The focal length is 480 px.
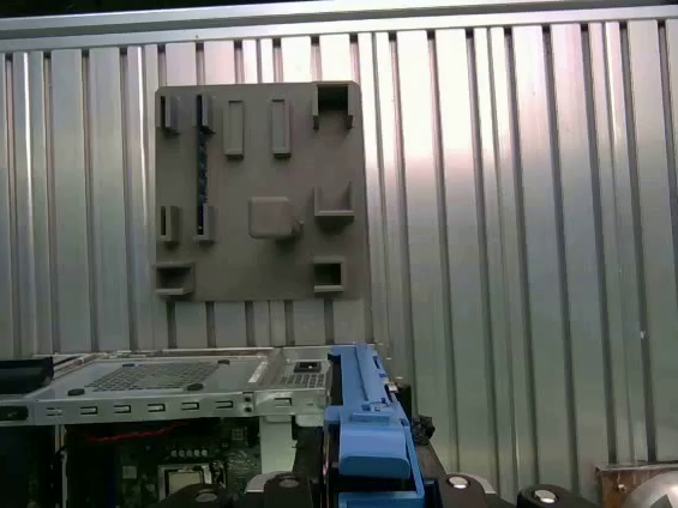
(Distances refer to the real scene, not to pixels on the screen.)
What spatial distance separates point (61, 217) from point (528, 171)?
32.1 cm

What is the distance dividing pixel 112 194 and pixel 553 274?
0.307 metres

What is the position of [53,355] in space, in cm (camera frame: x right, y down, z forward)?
(-19.4, 6.9, 31.9)

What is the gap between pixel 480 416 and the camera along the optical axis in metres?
0.323

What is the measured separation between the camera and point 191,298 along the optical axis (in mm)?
316

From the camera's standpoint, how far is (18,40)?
12.98 inches

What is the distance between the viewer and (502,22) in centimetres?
32.8

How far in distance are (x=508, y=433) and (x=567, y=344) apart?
0.072 m

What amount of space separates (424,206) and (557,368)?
0.467ft

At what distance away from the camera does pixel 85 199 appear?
321 mm

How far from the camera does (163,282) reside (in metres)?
0.317

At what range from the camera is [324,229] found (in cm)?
31.5

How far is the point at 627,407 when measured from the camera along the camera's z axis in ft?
1.059

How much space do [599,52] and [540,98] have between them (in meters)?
0.053

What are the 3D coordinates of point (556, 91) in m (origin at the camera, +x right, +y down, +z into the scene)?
(0.150, -0.113, 0.327)

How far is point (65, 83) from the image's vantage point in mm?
329

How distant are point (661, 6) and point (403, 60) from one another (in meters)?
0.185

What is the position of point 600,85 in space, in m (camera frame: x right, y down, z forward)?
(0.182, -0.117, 0.328)
